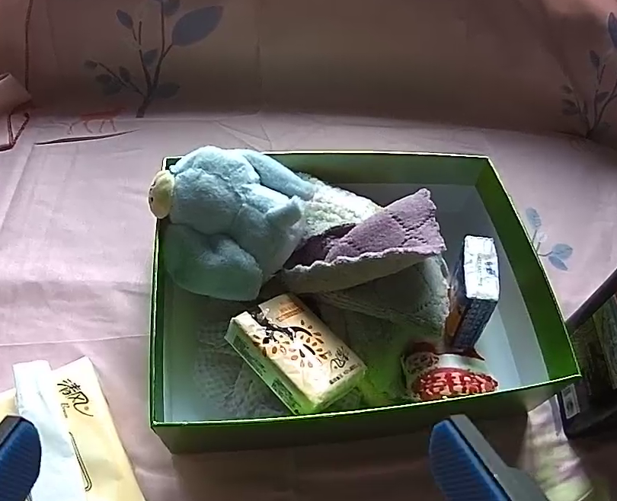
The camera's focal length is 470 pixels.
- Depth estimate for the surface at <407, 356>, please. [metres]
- 0.299 m
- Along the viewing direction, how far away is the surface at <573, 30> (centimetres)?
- 49.5 cm
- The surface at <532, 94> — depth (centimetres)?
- 53.6 cm
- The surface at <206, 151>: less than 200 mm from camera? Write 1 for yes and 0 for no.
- 0
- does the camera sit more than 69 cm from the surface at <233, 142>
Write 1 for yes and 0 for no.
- 0
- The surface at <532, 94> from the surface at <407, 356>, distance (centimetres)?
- 42.7 cm
